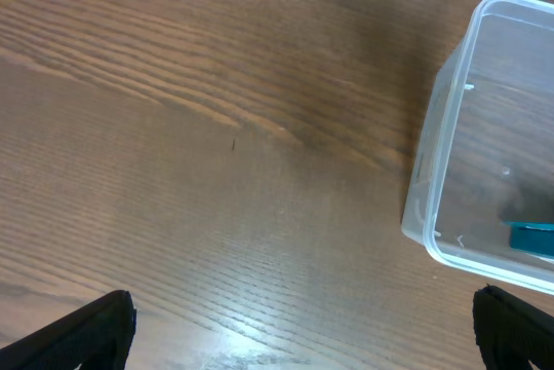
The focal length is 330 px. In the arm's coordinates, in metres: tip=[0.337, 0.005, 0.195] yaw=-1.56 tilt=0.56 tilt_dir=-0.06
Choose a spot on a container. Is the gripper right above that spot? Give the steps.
Container: at (528, 157)
Spot straight below the gripper: (302, 247)
Offset right in the image ≈ 0.211 m
Offset up in the image ≈ 0.086 m
Image right, in the arm's axes = (cos(yaw), sin(yaw)) = (cos(-1.56), sin(-1.56)) = (0.011, -1.000)
Image up, in the arm's axes = (-sin(yaw), cos(yaw)) = (1.000, 0.011)
Move = offset right × image right + offset up × image up = 0.211 × (0.011, -1.000) + 0.086 × (1.000, 0.011) = (0.088, -0.210) m
Target = tip + move = (0.337, 0.005) + (0.088, -0.210) = (0.425, -0.205) m
Length of the move = √(0.088² + (-0.210)²) = 0.228 m
Lined up (within 0.02 m)? 0.228 ≥ 0.02, so no
